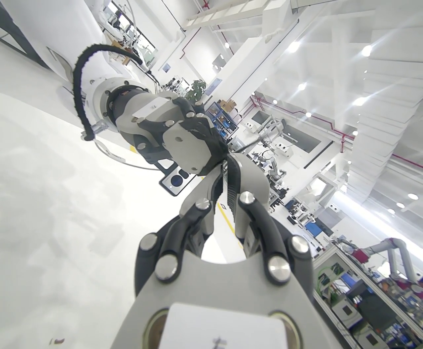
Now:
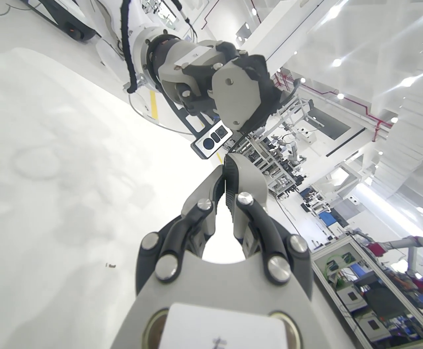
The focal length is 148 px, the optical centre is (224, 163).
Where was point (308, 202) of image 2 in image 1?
[293, 214]
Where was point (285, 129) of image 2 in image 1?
[264, 145]
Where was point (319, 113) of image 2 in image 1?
[292, 129]
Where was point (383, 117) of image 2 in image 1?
[346, 131]
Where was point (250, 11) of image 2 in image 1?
[224, 44]
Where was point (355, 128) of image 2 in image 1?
[325, 141]
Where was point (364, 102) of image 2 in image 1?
[329, 119]
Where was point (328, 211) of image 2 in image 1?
[313, 221]
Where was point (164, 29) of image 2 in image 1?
[126, 81]
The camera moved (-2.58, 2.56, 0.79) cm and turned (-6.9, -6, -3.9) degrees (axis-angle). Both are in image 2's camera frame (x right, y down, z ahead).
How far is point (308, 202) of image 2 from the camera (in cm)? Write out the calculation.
In image 1: (293, 214)
Lens distortion: small
With the camera's turn undone = (293, 214) rotated by (6.9, 6, 3.9) degrees = (307, 202)
Parallax in x = 307 − 308 = -1 px, too small to triangulate
Depth ≈ 675.3 cm
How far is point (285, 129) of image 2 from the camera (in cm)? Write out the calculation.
In image 1: (264, 145)
Lens distortion: small
With the camera's turn undone = (264, 145) rotated by (6.9, 6, 3.9) degrees = (284, 129)
Parallax in x = 284 − 285 = -1 px, too small to triangulate
Depth ≈ 445.7 cm
